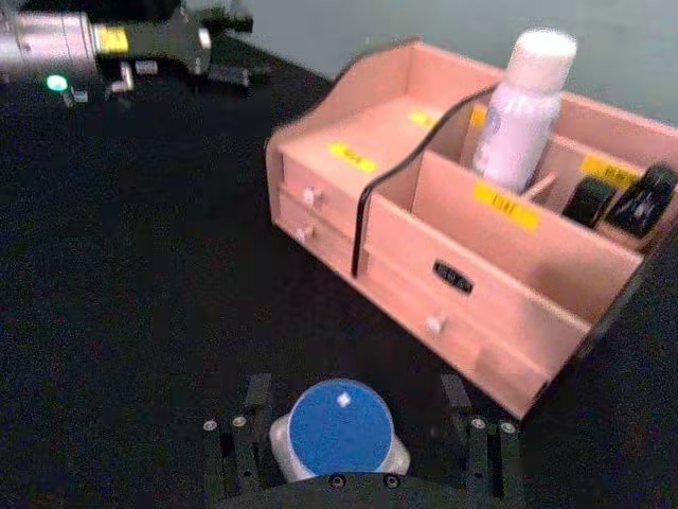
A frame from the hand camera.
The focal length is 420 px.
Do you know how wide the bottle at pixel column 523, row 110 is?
around 0.042m
